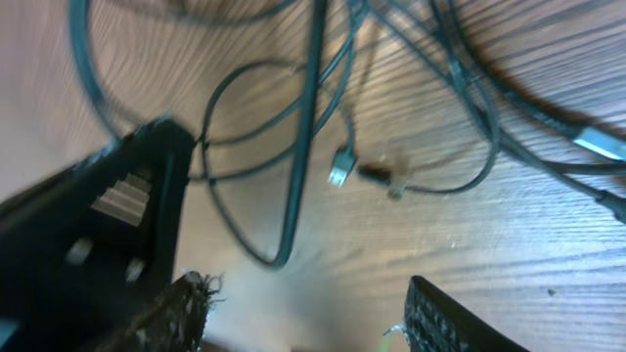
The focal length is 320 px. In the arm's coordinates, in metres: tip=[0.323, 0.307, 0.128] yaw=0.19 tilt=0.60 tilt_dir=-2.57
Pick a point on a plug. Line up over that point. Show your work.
Plug: at (344, 160)
Where the gripper would land: (435, 117)
Error right in the image ≈ -0.055 m
Error up in the image ≈ -0.049 m
Image right, in the arm's axes = (cos(yaw), sin(yaw)) = (cos(0.19), sin(0.19)) = (0.982, 0.189)
Image up, in the arm's axes = (-sin(yaw), cos(yaw)) = (-0.189, 0.982)
Move = error right * image right + error up * image up = -0.055 * (0.982, 0.189) + (-0.049) * (-0.189, 0.982) = (-0.045, -0.059) m
Target = tip + move = (0.323, 0.307) + (-0.045, -0.059) = (0.278, 0.248) m
Distance to move = sqrt((-0.045)^2 + (-0.059)^2) = 0.074 m
Already lined up (within 0.02 m)? 0.074 >= 0.02, so no
